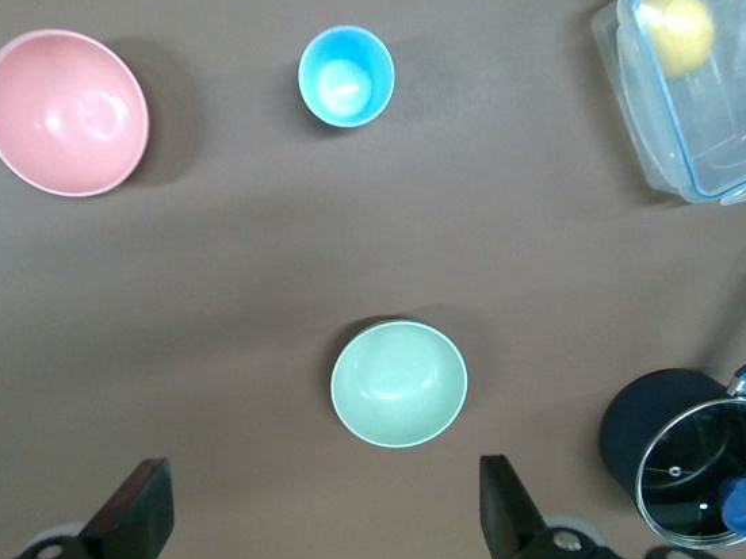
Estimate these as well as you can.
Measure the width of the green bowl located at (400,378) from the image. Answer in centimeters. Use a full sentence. The estimated width of the green bowl located at (400,378) is 13.3 centimeters.
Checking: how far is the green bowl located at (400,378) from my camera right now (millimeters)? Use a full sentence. The depth of the green bowl located at (400,378) is 563 millimeters.
